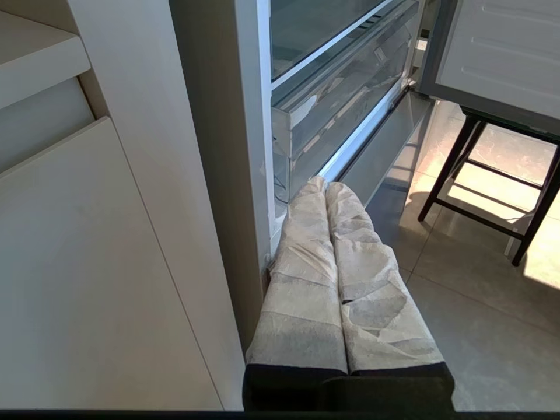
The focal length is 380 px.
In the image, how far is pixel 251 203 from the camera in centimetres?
44.6

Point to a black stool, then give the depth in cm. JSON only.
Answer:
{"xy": [501, 175], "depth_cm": 173.9}

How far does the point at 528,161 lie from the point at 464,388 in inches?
49.51

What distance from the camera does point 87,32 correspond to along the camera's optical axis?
0.230 m

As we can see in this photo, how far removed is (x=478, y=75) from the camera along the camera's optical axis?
2.282 feet

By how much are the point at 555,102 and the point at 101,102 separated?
0.734m

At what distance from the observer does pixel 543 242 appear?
1.488 meters

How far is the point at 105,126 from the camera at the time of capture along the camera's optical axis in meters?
0.266

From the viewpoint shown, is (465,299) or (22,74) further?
(465,299)

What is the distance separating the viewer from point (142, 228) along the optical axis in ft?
1.092

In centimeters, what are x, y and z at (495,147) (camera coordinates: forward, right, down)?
(188.3, 109.3, -31.5)

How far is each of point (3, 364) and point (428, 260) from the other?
1.422m

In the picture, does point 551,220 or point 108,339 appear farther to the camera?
point 551,220

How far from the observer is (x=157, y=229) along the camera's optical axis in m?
0.354

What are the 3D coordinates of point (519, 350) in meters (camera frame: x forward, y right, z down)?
(1.213, 0.791, 0.465)

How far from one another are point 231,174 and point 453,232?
4.472 ft

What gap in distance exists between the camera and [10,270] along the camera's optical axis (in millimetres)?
243
